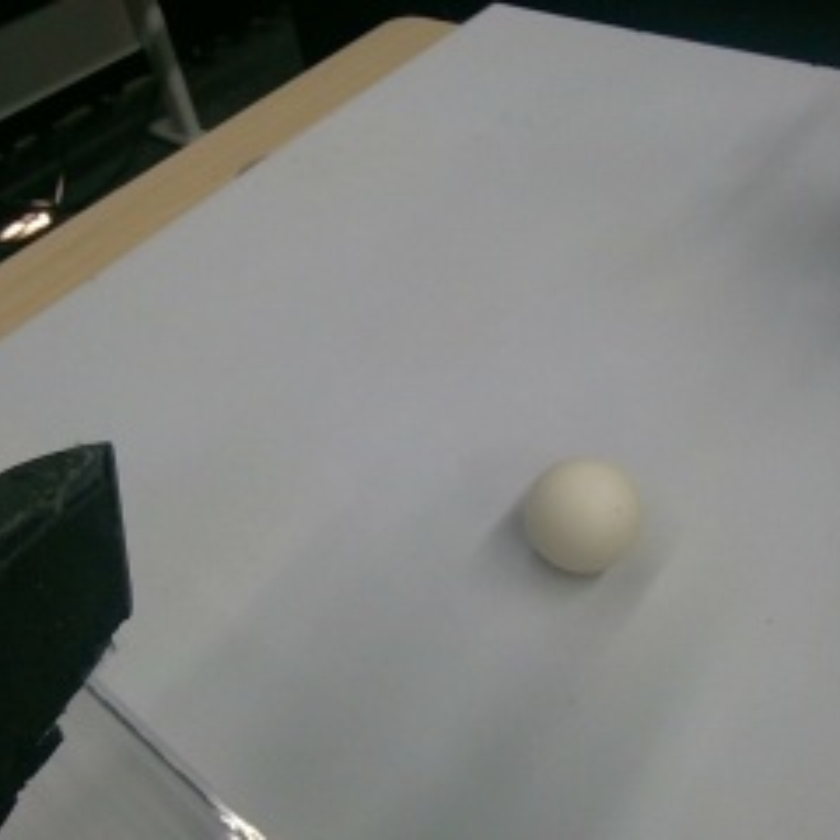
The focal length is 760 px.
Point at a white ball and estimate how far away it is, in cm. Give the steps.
Location: (582, 505)
Opposite edges: (526, 516), (638, 516)
Apparent size = 638 - 526 = 112 px
Actual size: about 3.6 cm
Distance from the camera = focal length * actual size / apparent size = 760 * 3.6 / 112 = 24.4 cm
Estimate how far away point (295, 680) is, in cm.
25.3
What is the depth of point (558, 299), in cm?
36.5
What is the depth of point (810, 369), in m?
0.323
